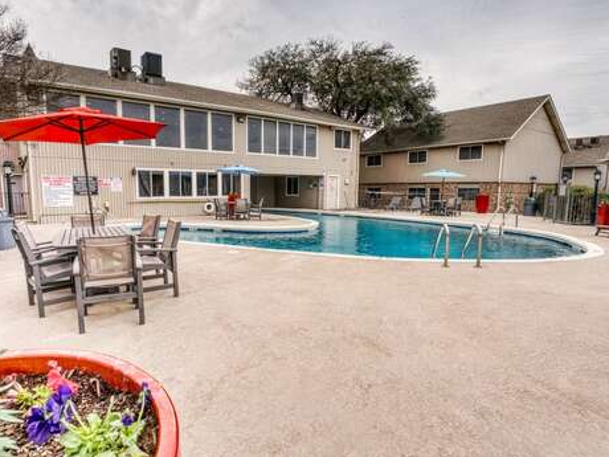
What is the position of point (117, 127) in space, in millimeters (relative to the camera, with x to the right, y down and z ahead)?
(-2728, -1464, 5060)

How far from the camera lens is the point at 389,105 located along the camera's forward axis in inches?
1053

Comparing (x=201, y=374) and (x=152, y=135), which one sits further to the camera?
(x=152, y=135)

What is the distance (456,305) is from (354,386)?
238cm

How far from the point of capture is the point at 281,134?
63.7 ft

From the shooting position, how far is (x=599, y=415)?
2545 mm

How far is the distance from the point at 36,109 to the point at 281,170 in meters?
11.7

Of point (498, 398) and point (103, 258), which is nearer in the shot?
point (498, 398)

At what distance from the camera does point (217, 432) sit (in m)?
2.05

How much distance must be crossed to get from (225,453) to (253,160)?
55.9ft

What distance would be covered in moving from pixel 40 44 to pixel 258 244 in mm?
9122

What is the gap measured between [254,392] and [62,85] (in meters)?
13.4

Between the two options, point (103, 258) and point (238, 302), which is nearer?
point (103, 258)

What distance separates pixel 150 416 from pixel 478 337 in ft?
10.6

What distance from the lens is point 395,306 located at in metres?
4.42

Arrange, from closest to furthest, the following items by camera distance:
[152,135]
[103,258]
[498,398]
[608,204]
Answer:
[498,398], [103,258], [152,135], [608,204]

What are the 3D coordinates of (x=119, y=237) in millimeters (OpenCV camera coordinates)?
(-1796, 89, 3378)

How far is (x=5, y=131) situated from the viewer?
4.44m

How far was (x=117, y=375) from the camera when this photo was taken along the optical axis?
145 cm

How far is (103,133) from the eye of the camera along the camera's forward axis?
5166 mm

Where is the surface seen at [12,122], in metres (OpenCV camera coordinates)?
(-3.54, -1.29, 4.07)

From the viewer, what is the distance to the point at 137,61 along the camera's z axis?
55.2 feet

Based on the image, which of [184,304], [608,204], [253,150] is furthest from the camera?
[253,150]
